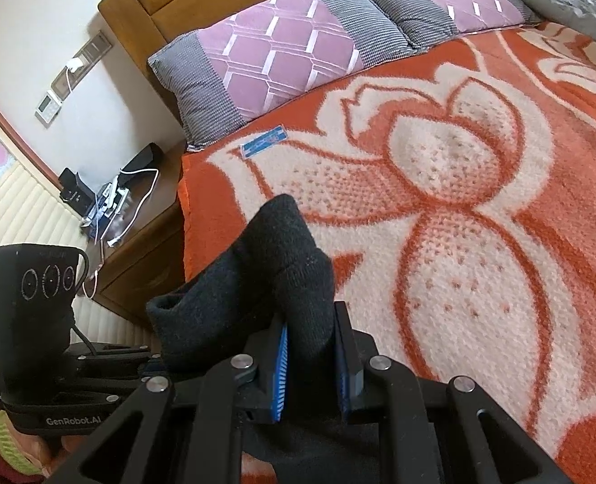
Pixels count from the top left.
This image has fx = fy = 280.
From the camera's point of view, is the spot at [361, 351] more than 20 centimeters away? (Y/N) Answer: N
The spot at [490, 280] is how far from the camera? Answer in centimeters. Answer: 21.5 centimeters or so.
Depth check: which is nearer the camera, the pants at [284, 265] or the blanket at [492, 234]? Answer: The closer one is the pants.
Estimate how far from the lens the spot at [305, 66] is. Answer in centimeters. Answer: Estimated at 54.4 centimeters.
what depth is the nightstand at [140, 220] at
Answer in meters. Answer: That's 0.670 meters.
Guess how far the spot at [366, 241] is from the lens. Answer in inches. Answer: Somewhere near 11.8 inches.
